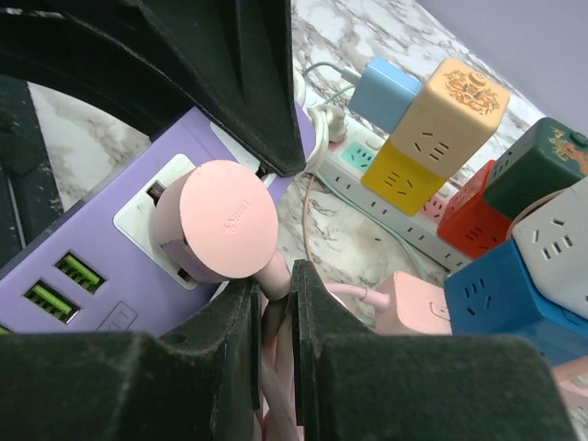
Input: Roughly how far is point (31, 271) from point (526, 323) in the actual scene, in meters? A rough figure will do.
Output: The distance is about 0.23 m.
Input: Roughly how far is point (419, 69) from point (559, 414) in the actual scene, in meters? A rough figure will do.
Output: The distance is about 0.63 m.
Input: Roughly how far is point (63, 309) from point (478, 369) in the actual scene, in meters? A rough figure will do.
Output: The distance is about 0.10 m.
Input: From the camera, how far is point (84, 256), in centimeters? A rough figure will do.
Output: The camera is 10 cm from point (84, 256).
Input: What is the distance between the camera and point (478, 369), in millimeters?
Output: Somewhere near 32 mm.
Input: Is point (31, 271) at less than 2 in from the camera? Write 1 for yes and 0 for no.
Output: 0
